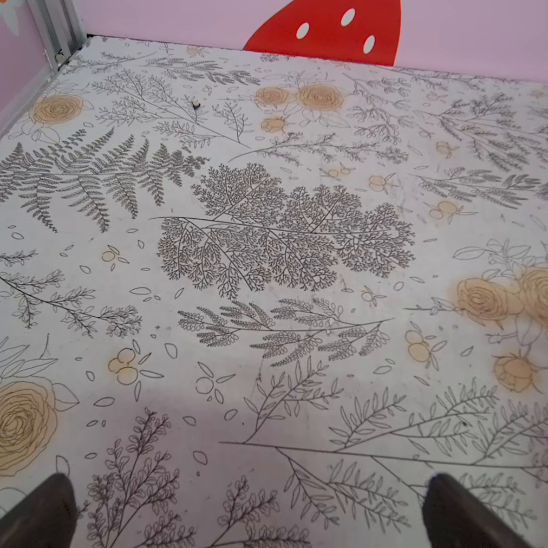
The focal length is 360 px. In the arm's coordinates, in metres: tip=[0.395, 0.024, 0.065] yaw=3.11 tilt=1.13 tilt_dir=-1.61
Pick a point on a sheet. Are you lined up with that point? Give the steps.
Sheet: at (273, 286)
Spot straight below the gripper: (255, 523)
Error right in the image ≈ 0.010 m
Error up in the image ≈ 0.112 m
Image right, in the arm's axes = (cos(yaw), sin(yaw)) = (cos(3.11), sin(3.11)) = (-1.000, 0.032)
Image up, in the arm's axes = (-sin(yaw), cos(yaw)) = (-0.032, -1.000)
Move = error right * image right + error up * image up = 0.010 * (-1.000, 0.032) + 0.112 * (-0.032, -1.000) = (-0.014, -0.112) m
New position = tip + move = (0.395, 0.024) + (-0.014, -0.112) = (0.381, -0.088) m
Length of the move = sqrt((-0.014)^2 + (-0.112)^2) = 0.113 m
Lined up (within 0.02 m)? 0.113 >= 0.02, so no
